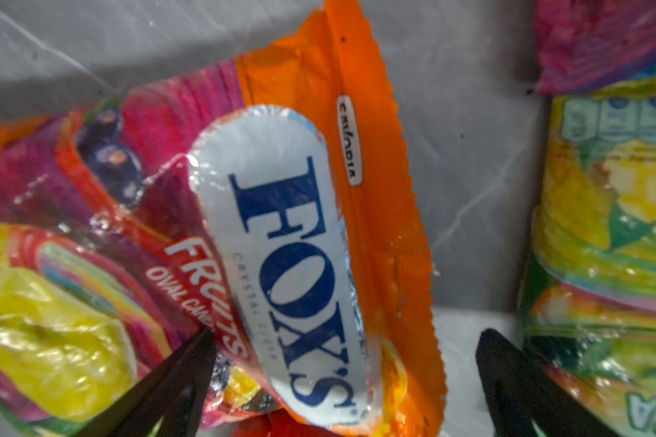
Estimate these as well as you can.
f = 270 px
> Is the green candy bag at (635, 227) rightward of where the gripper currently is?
Yes
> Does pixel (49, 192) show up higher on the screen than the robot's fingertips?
Yes
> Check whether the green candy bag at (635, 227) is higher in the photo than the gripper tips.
Yes
